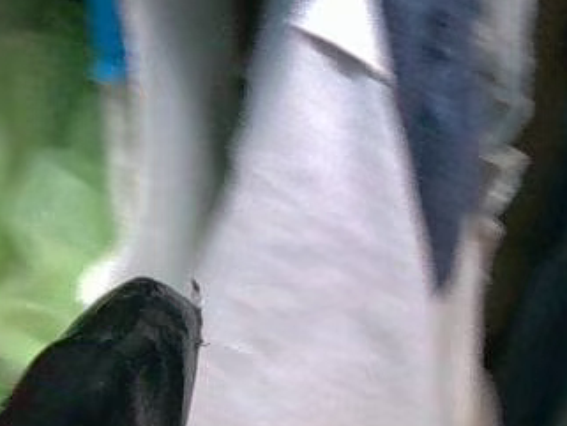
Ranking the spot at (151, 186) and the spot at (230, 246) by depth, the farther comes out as the spot at (151, 186).
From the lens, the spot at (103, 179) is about 27.3cm away.
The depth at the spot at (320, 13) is 15.2cm.
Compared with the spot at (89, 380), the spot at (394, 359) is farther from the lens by 9.3cm.
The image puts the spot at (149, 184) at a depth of 25.1cm.
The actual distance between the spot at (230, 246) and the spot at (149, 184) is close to 9.0cm.
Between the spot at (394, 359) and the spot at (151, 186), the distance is 12.0cm.
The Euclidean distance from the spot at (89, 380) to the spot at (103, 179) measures 20.9cm.
